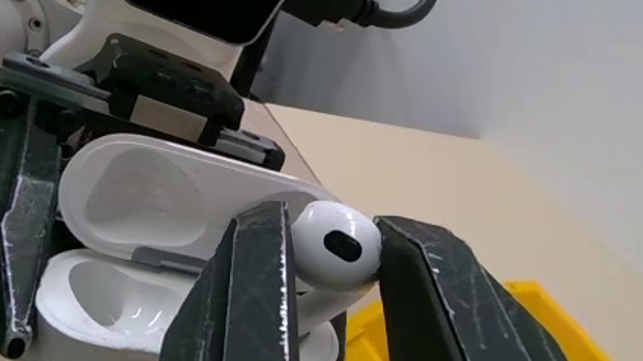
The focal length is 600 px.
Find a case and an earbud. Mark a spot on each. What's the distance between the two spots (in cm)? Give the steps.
Case: at (139, 284), depth ≈ 10.9 cm
Earbud: at (336, 243), depth ≈ 9.4 cm
Difference in the image plane ≈ 3.6 cm
Depth difference = 10.9 − 9.4 = 1.5 cm
Distance = √(difference in the image plane² + depth difference²) = √(3.6² + 1.5²) = 3.9 cm
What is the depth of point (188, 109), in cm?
15.2
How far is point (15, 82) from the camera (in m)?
0.137
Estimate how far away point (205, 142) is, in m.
0.159
